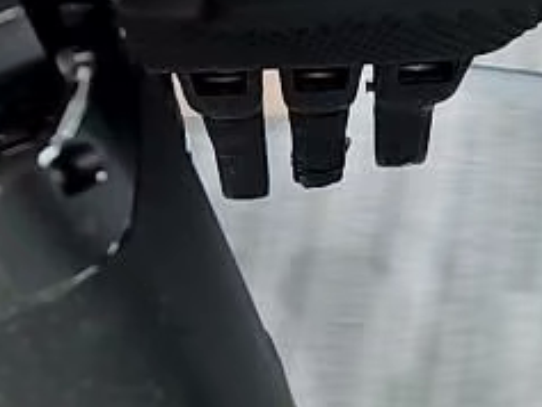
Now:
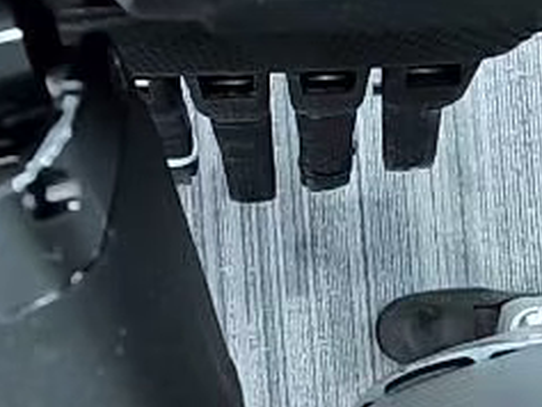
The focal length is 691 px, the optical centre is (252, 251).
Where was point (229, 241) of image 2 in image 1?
hidden
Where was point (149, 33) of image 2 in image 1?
on the gripper
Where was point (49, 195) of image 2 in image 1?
moved
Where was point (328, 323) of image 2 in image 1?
out of view
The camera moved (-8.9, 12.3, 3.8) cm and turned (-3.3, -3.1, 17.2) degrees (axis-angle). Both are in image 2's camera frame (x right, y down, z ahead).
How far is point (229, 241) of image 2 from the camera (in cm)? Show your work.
Same point in image 1: hidden, so can't triangulate
Depth by eye ≈ 62.9 cm
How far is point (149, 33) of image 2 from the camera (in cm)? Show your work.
Same point in image 1: it moves with the camera, so can't triangulate
Depth by eye ≈ 7.0 cm
